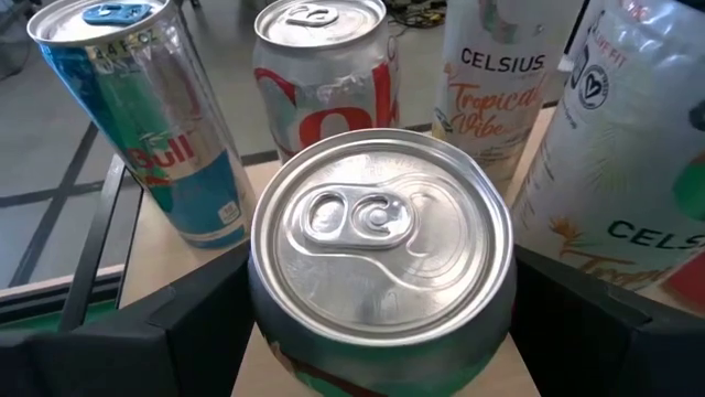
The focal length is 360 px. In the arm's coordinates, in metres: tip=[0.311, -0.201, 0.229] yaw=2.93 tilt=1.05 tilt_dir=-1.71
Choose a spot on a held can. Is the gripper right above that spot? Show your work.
Held can: at (380, 249)
Where the gripper would land: (386, 259)
Gap right in the image: about 0.000 m
Gap up in the image: about -0.013 m (measured parallel to the ground, though from here the point appears above the landing spot)
Image right, in the arm's axes = (cos(yaw), sin(yaw)) = (cos(2.93), sin(2.93)) = (-0.978, 0.210)
Image up, in the arm's axes = (-sin(yaw), cos(yaw)) = (-0.210, -0.978)
Move = gap right * image right + gap up * image up = 0.000 * (-0.978, 0.210) + (-0.013) * (-0.210, -0.978) = (0.003, 0.013) m
Target = tip + move = (0.311, -0.201) + (0.003, 0.013) = (0.314, -0.188) m
Length of the move = sqrt(0.003^2 + 0.013^2) = 0.013 m
Lined up (within 0.02 m)? 0.013 < 0.02, so yes
